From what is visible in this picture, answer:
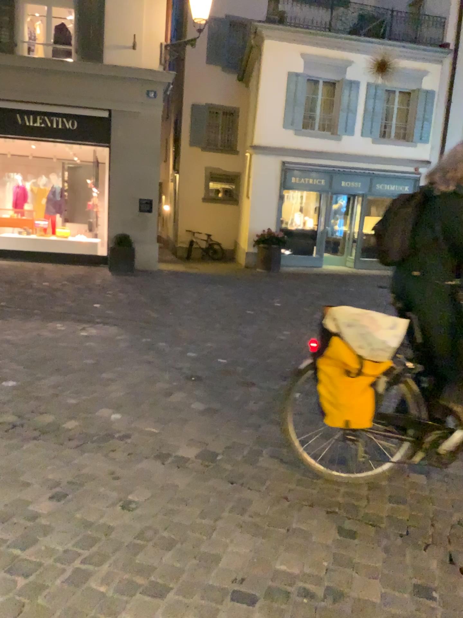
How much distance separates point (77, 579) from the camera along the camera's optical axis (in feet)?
5.90

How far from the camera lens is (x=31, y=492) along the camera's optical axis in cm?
234

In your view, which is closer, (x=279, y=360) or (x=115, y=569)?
(x=115, y=569)

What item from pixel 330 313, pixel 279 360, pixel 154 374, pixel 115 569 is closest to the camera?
pixel 115 569

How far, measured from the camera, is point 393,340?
79.4 inches

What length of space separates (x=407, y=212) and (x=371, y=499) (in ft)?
4.49

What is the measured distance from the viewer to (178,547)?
202 centimetres

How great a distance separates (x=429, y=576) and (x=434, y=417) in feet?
2.64

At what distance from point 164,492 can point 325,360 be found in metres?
0.98

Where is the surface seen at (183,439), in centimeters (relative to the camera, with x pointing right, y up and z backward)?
(-28, -80, -300)

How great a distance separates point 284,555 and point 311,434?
2.91 ft

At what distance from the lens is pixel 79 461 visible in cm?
266

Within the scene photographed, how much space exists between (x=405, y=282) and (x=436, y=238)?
0.23m

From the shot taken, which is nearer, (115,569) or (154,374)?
(115,569)

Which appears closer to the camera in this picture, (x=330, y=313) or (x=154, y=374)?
(x=330, y=313)

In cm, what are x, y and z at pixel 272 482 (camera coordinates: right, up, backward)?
(21, -91, -259)

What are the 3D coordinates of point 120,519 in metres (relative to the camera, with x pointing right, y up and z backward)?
(-0.47, -0.92, -2.18)

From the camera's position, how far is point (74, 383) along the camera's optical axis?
372cm

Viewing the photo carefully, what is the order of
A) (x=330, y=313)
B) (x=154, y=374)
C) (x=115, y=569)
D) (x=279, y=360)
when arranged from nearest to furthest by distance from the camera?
(x=115, y=569), (x=330, y=313), (x=154, y=374), (x=279, y=360)

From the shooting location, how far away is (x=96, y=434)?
2.98 metres

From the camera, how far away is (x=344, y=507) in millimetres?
2404

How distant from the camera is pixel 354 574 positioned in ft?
6.40

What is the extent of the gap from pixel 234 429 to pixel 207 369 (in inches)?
44.8
